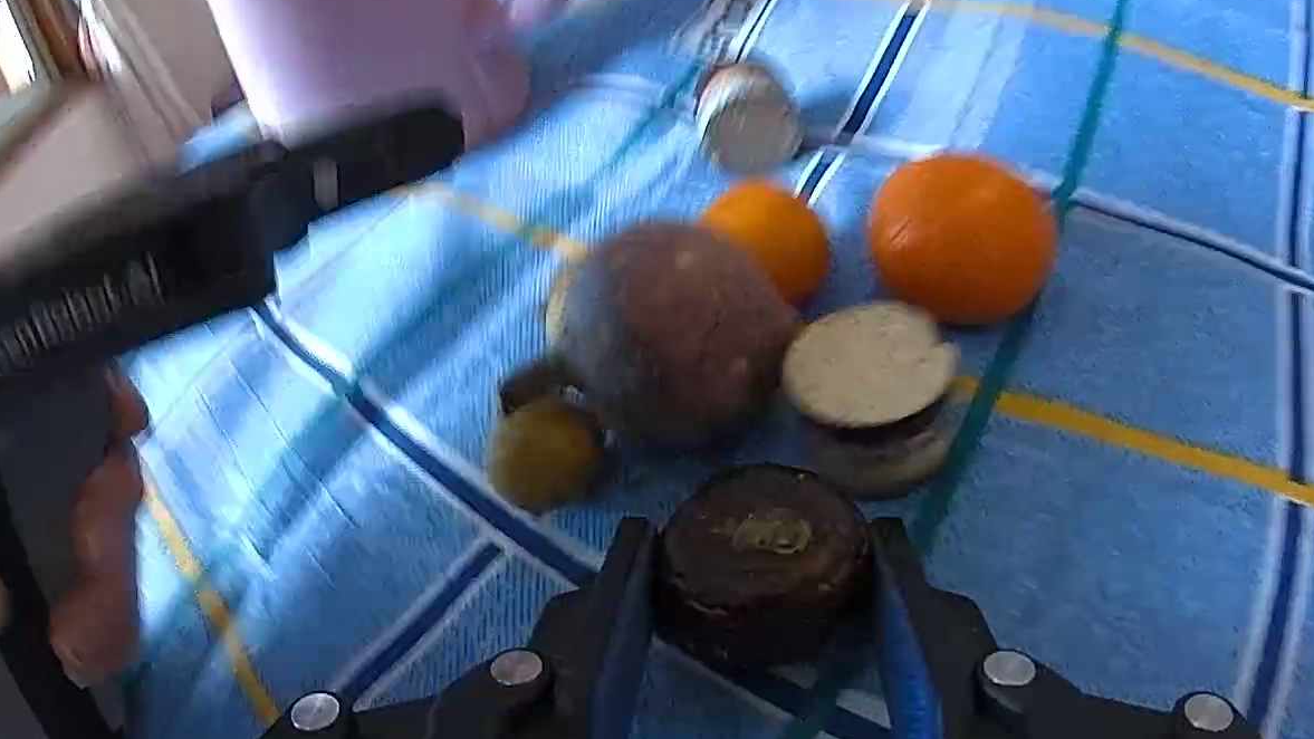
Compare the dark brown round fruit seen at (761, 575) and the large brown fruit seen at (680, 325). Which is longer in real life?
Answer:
The large brown fruit
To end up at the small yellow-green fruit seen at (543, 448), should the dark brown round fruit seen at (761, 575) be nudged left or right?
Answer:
Left
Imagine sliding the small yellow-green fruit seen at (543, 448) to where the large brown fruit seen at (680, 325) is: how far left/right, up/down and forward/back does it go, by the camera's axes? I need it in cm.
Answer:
Right by 2.8 centimetres, up by 2.4 centimetres, back by 0.3 centimetres
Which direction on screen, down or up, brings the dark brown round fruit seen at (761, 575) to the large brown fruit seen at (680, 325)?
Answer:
Up
